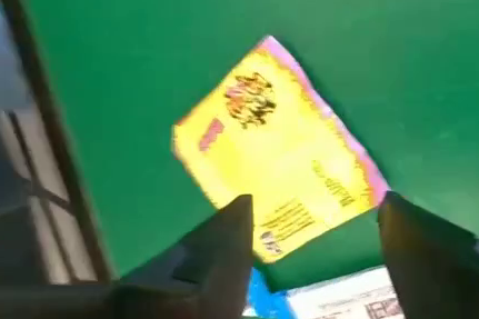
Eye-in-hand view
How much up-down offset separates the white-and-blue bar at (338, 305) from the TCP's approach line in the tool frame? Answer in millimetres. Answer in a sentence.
In the wrist camera image, the vertical offset of the white-and-blue bar at (338, 305) from the gripper's pointing line is 68 millimeters down.
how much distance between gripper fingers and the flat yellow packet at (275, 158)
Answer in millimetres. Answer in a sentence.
The distance separating the flat yellow packet at (275, 158) from the fingertips is 56 millimeters.
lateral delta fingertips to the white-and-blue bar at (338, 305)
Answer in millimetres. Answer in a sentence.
The side-to-side move that centers the gripper on the white-and-blue bar at (338, 305) is 13 millimeters right.
